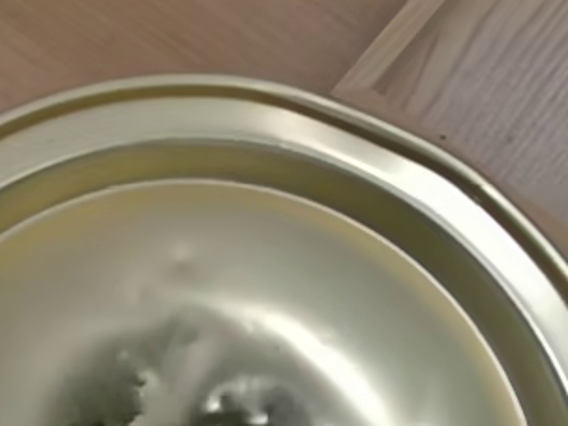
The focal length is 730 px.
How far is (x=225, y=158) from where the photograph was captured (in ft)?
0.468

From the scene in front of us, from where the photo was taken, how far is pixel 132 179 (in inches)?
5.65

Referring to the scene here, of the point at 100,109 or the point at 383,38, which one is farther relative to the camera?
the point at 383,38

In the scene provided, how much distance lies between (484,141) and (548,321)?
0.091 m

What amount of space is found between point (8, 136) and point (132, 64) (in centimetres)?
9.8

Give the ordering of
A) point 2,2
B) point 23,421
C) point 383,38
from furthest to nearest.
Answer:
point 2,2, point 383,38, point 23,421

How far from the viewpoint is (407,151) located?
14.0cm

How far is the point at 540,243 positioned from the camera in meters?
0.136

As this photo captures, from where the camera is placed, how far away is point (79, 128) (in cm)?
14.0

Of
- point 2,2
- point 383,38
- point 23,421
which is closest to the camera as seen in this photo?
point 23,421

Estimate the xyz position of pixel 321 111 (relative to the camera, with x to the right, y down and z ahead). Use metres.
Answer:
(0.007, -0.019, 0.141)

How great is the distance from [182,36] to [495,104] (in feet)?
0.321

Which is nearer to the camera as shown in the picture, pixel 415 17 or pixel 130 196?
pixel 130 196

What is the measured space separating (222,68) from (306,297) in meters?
0.112

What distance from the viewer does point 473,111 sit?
8.55 inches

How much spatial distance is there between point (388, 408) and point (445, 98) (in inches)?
4.33

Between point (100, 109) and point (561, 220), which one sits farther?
point (561, 220)

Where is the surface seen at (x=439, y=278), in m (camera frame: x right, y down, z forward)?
(0.030, 0.013, 0.142)

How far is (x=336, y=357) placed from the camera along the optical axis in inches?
5.49

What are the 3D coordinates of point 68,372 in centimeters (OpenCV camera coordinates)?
(-4.2, 3.1, 13.8)

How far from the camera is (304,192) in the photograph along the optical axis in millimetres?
144

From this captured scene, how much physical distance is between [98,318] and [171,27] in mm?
124

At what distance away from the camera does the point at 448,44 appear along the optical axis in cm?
22.3
